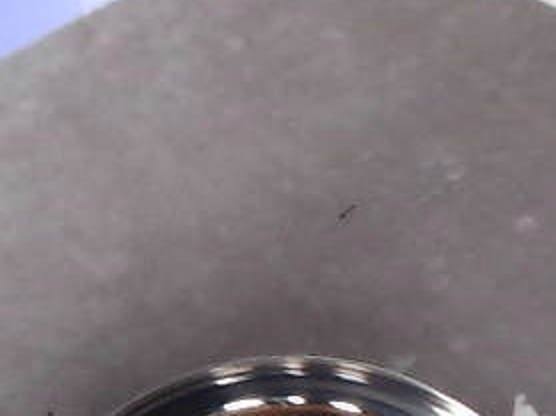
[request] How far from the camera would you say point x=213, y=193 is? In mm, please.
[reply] 658 mm.
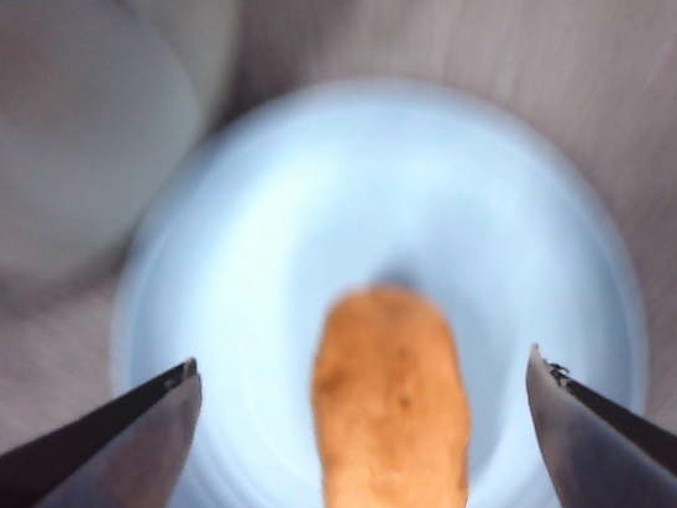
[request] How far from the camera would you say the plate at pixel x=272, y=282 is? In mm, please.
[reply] 238 mm.
